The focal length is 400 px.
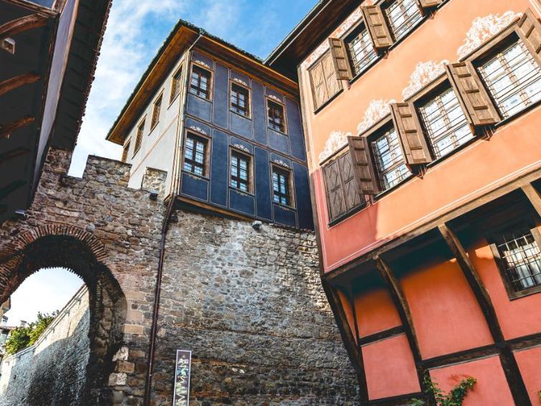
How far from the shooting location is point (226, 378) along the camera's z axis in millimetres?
9312

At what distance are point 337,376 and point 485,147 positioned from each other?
278 inches

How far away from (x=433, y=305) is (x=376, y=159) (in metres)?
2.85

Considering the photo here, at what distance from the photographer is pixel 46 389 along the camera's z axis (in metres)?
15.9

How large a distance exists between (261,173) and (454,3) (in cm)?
708

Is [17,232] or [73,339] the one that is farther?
[73,339]

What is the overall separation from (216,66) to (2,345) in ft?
107

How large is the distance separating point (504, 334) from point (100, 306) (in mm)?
7962

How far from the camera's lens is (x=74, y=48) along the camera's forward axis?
842 centimetres

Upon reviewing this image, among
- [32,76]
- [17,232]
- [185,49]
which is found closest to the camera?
[32,76]

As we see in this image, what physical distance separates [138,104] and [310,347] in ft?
36.9

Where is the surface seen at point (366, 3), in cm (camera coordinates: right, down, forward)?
(222, -470, 945)

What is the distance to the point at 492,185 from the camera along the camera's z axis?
19.5 feet

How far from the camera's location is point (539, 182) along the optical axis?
17.9ft

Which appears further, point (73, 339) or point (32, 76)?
point (73, 339)

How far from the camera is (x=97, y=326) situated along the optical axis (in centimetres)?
916

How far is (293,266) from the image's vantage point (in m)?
11.6

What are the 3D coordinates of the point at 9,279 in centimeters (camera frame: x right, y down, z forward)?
(-560, 163, 835)

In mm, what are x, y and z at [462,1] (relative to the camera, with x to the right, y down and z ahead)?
(3389, -3605, 7272)

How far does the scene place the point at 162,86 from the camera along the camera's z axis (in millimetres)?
14369

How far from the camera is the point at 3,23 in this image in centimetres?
490

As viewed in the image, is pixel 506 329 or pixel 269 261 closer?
pixel 506 329

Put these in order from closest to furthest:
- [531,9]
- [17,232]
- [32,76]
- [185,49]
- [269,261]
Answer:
1. [32,76]
2. [531,9]
3. [17,232]
4. [269,261]
5. [185,49]
